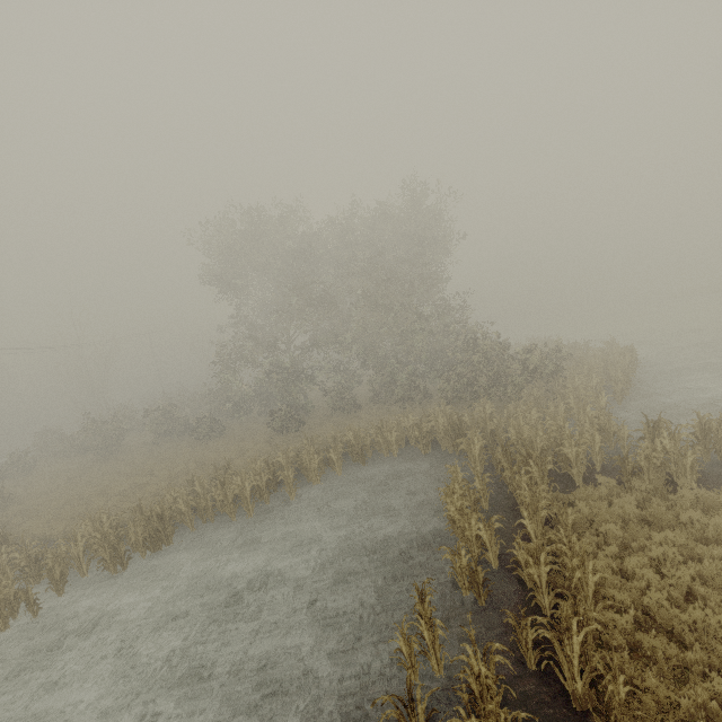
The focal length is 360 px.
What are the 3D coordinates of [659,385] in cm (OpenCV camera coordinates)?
(1671, 136, 2022)

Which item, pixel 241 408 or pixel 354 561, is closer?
pixel 354 561

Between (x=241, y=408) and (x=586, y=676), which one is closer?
(x=586, y=676)

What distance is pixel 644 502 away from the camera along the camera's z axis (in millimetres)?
10547

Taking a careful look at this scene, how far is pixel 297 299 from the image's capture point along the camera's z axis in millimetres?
25406

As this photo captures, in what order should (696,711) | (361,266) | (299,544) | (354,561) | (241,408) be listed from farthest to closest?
(241,408) > (361,266) > (299,544) > (354,561) > (696,711)

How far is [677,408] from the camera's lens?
16.7m

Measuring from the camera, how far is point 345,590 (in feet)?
32.3

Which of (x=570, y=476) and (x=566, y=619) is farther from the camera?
(x=570, y=476)

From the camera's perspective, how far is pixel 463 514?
34.1ft

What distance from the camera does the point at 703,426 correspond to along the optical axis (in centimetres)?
1189

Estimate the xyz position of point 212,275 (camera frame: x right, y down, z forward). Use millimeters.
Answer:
(-11217, -6440, 27297)

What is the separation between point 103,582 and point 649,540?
16887 millimetres

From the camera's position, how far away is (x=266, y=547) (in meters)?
12.7

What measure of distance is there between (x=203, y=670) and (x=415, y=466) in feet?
34.5

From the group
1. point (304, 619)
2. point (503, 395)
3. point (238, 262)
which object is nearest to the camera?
point (304, 619)

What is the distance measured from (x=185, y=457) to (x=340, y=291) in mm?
15943

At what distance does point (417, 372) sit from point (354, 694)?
908 inches

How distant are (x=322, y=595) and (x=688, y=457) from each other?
1137cm

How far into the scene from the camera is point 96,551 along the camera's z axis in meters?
13.1

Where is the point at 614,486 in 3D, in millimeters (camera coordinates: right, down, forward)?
(7876, 3912, 11227)
